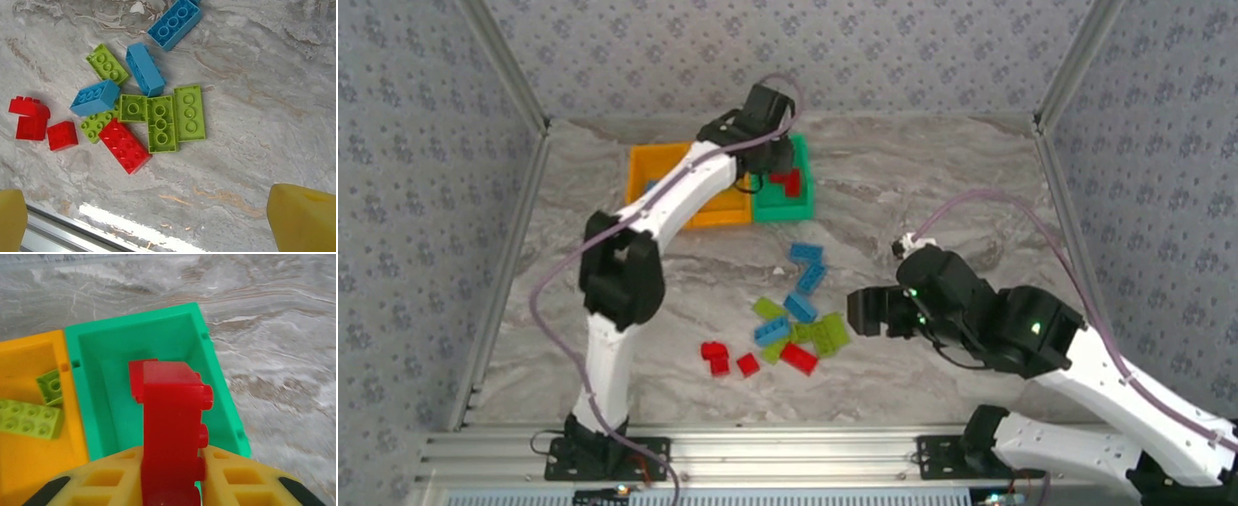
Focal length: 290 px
Operator: Sideways distance, fingertips to the loose legos located at (142,107)?
Robot: Left: 0.1 centimeters
Operator: What is the remaining forward travel for the fingers to reach the loose legos located at (142,107)?
Robot: 23.8 centimeters
